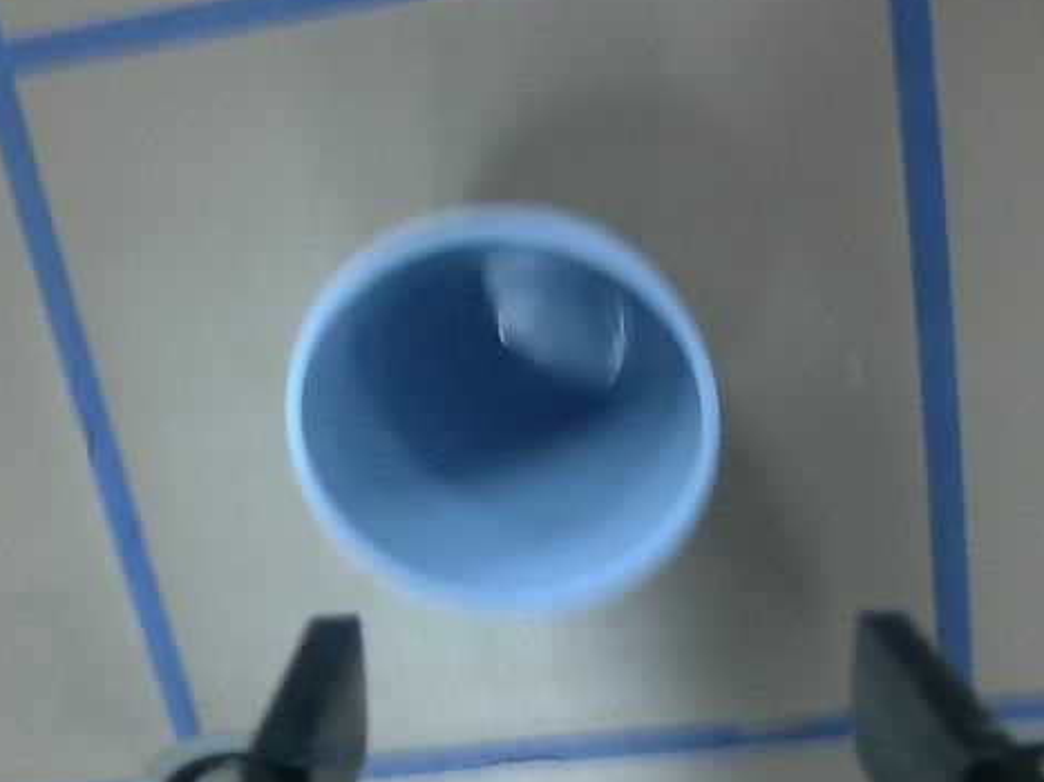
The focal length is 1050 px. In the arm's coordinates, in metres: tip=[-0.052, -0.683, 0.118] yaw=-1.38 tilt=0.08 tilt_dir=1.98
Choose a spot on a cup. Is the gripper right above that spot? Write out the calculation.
Cup: pixel (504, 407)
Spot straight below the gripper: (624, 461)
Offset right in the image ≈ -0.032 m
Offset up in the image ≈ 0.013 m
Image right, in the arm's axes = (cos(yaw), sin(yaw)) = (cos(-1.38), sin(-1.38)) = (0.190, -0.982)
Image up, in the arm's axes = (-sin(yaw), cos(yaw)) = (0.982, 0.190)
Move = offset right · image right + offset up · image up = -0.032 · (0.190, -0.982) + 0.013 · (0.982, 0.190) = (0.007, 0.034) m
New position = tip + move = (-0.052, -0.683) + (0.007, 0.034) = (-0.045, -0.649) m
Length of the move = √(0.007² + 0.034²) = 0.035 m
Lined up (within 0.02 m)? 0.035 ≥ 0.02, so no
